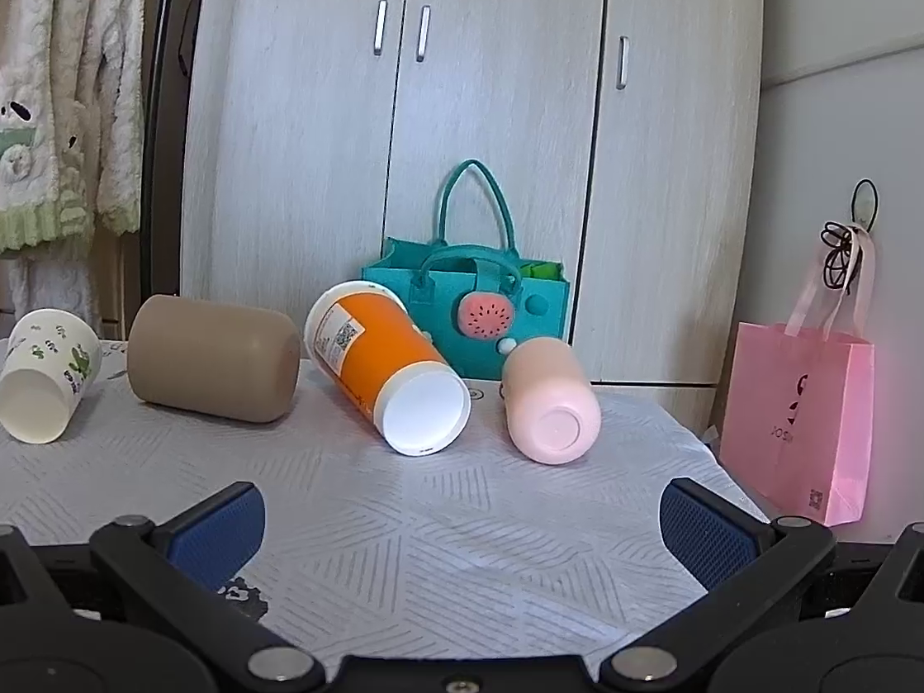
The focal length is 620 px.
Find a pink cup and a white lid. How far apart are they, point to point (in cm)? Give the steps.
Pink cup: pixel (551, 403), depth ≈ 36.8 cm
White lid: pixel (422, 410), depth ≈ 36.7 cm
Offset in the image plane ≈ 7.8 cm
Depth offset = 36.8 - 36.7 = 0.1 cm
Straight-line distance = √(offset in the image plane² + depth offset²) = √(7.8² + 0.1²) = 7.8 cm
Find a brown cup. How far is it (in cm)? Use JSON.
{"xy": [229, 362], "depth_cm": 36.2}
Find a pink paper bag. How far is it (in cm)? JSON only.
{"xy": [798, 425], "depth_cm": 80.7}
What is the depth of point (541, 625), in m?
0.232
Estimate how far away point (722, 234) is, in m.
1.108
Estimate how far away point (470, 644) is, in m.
0.217
